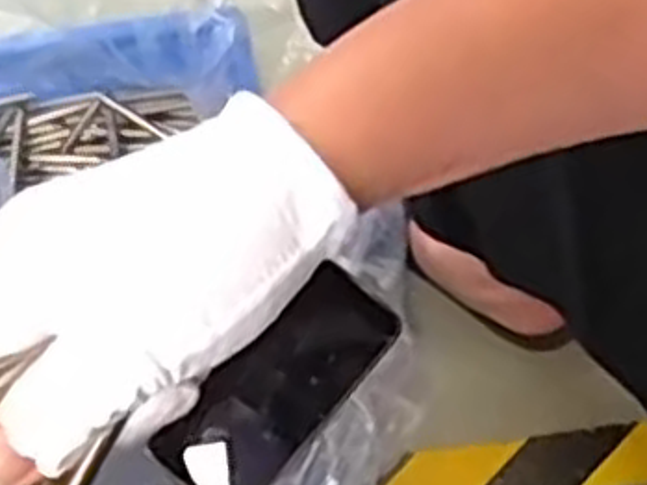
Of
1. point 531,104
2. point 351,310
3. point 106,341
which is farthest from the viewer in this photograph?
point 351,310

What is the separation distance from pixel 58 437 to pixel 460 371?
550mm

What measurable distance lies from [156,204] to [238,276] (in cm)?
3.1

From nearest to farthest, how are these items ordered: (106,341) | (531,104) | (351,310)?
(106,341) < (531,104) < (351,310)

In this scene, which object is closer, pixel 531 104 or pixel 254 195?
pixel 254 195

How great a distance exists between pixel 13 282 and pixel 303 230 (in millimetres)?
77

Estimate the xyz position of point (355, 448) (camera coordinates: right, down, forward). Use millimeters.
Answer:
(19, 125, 721)

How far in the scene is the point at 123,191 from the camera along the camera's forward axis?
0.316 m

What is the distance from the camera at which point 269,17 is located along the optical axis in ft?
2.534

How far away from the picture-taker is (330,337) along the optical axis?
28.30 inches

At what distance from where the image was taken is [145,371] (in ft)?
0.978

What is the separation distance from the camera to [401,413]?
0.757 meters

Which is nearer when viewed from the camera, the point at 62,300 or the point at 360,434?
the point at 62,300

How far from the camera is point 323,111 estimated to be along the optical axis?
312 millimetres

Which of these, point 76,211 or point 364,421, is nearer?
point 76,211

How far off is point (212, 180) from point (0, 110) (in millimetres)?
572

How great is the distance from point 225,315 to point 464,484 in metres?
0.559

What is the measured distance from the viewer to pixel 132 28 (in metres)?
0.756

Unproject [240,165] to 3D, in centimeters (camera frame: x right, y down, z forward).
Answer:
(-2.1, -2.0, 30.6)

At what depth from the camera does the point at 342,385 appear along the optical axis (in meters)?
0.720

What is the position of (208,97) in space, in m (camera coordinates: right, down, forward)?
(-0.075, -0.095, 0.781)

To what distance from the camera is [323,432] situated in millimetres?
717

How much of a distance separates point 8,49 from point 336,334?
0.273 meters
